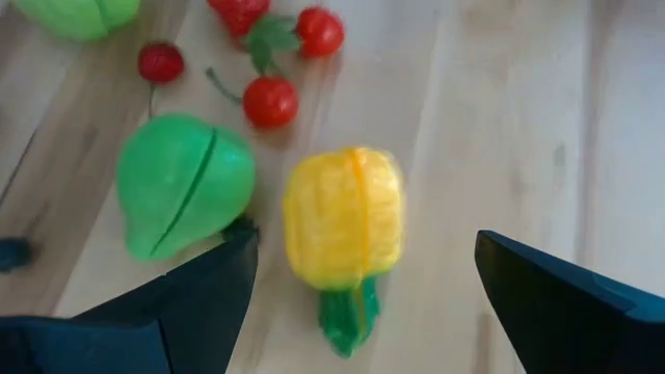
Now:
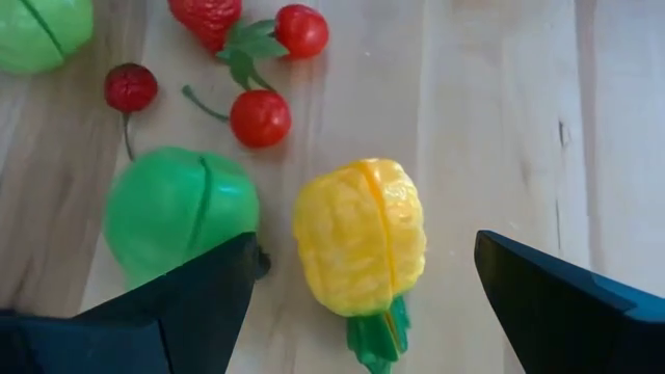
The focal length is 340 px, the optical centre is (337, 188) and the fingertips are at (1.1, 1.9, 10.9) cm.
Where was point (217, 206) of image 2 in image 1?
[216, 169]
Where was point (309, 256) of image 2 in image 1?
[290, 226]
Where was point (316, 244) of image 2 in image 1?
[298, 216]
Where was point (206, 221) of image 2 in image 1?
[203, 180]
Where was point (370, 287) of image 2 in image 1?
[343, 263]
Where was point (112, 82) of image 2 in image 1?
[146, 54]
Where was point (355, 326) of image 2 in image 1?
[326, 301]
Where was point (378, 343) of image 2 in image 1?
[345, 321]
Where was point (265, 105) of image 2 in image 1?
[276, 91]
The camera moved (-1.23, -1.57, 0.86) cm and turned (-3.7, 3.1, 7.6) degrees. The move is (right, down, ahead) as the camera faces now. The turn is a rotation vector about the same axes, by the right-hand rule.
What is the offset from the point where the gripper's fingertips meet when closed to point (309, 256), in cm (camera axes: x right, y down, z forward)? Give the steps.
In image 1: (290, 226)
Lens distortion: small
Without the rotation = (290, 226) rotated by (3.7, -3.1, -7.6) degrees = (275, 211)
Disparity in y = 211 − 256 = -45 px
Pixels from centre = 211 − 188 = 23 px
Depth = (focal length × move down − pixels from centre × move ahead) ÷ disparity = (340 × (-1.57) − 23 × 0.86) ÷ (-45) = (-533.8 − 19.78) ÷ (-45) = -553.58 ÷ (-45) = 12.3 cm
Right of the camera = (x − centre x) × depth ÷ focal length = (309 − 337) × 12.3 ÷ 340 = -1.0 cm
Down from the camera = (y − centre y) × depth ÷ focal length = (256 − 188) × 12.3 ÷ 340 = 2.5 cm
From the fingertips = (right, down, depth) − fingertips = (-1.0, 2.5, 12.3) − (1.1, 1.9, 10.9) = (-2.1, 0.6, 1.4) cm
Is that point where the fingertips would close? maybe
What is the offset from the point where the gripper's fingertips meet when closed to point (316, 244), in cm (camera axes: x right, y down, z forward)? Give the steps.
In image 1: (298, 216)
Lens distortion: small
Without the rotation = (298, 216) rotated by (3.7, -3.1, -7.6) degrees = (282, 200)
Disparity in y = 200 − 244 = -44 px
Pixels from centre = 200 − 188 = 12 px
Depth = (focal length × move down − pixels from centre × move ahead) ÷ disparity = (340 × (-1.57) − 12 × 0.86) ÷ (-44) = (-533.8 − 10.32) ÷ (-44) = -544.12 ÷ (-44) = 12.4 cm
Right of the camera = (x − centre x) × depth ÷ focal length = (316 − 337) × 12.4 ÷ 340 = -0.8 cm
Down from the camera = (y − centre y) × depth ÷ focal length = (244 − 188) × 12.4 ÷ 340 = 2.0 cm
From the fingertips = (right, down, depth) − fingertips = (-0.8, 2.0, 12.4) − (1.1, 1.9, 10.9) = (-1.9, 0.1, 1.5) cm
Is that point where the fingertips would close? maybe
